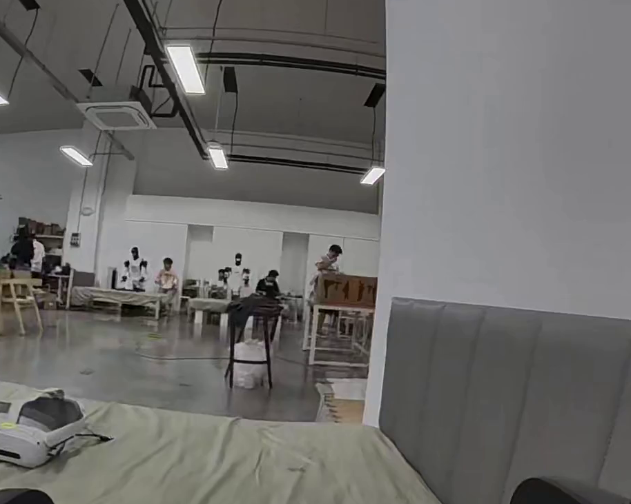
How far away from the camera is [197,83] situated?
4.78m

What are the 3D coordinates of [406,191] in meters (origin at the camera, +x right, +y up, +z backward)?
(0.316, 0.212, -1.333)

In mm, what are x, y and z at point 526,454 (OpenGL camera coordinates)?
(289, -261, -431)

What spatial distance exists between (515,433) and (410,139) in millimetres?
1074

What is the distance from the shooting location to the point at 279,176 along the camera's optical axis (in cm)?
713.8

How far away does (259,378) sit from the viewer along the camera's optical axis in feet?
10.43

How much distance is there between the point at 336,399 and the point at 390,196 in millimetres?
1987

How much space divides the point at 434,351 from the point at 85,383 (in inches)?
112.38

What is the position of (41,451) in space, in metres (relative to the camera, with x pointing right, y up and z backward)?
(-0.498, -0.356, -0.533)

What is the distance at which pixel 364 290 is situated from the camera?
4530 millimetres

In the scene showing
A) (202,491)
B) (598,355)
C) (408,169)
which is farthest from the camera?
(408,169)

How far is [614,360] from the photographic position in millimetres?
332

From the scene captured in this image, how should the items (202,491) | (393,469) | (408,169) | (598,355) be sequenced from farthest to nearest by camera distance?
1. (408,169)
2. (393,469)
3. (202,491)
4. (598,355)

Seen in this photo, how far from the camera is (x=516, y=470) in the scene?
44.3 centimetres

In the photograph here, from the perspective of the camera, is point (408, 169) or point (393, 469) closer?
point (393, 469)

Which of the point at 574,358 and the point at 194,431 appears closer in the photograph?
the point at 574,358

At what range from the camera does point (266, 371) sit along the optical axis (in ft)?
10.65

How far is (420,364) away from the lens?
83.8cm

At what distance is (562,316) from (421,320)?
45.3 centimetres

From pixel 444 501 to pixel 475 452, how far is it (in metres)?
0.15

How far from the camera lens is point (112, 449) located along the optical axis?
26.99 inches

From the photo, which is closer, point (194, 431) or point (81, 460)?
point (81, 460)

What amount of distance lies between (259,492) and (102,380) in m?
2.76
